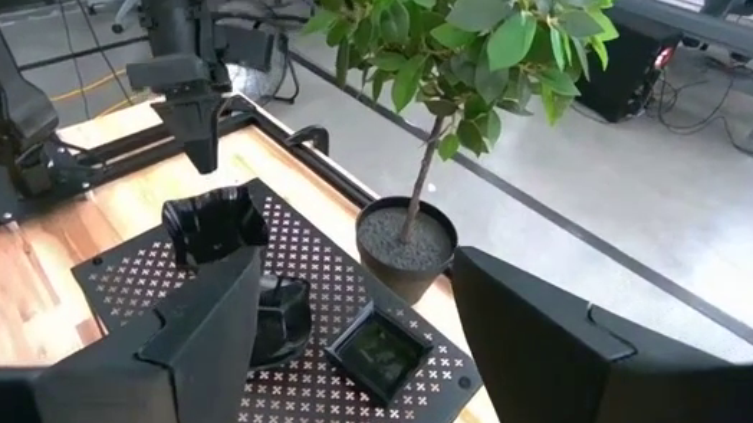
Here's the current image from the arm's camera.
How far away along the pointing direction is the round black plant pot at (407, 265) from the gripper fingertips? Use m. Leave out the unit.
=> 0.37
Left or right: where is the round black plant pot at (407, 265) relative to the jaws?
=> right
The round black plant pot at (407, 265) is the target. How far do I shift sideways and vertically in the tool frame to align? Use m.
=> right: 0.09; down: 0.21
